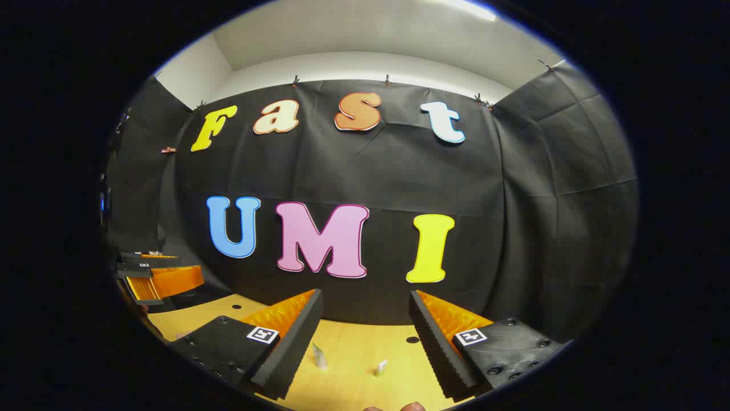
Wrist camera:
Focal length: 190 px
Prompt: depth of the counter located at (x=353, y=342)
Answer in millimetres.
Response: 561 mm

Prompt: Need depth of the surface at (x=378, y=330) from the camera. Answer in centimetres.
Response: 65.9 cm

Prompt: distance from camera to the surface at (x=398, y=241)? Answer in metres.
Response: 0.646 m

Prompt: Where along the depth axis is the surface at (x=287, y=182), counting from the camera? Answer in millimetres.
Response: 660 mm

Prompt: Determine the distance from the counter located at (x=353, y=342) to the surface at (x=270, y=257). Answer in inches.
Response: 21.0 in

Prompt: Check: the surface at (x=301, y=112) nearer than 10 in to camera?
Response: nope

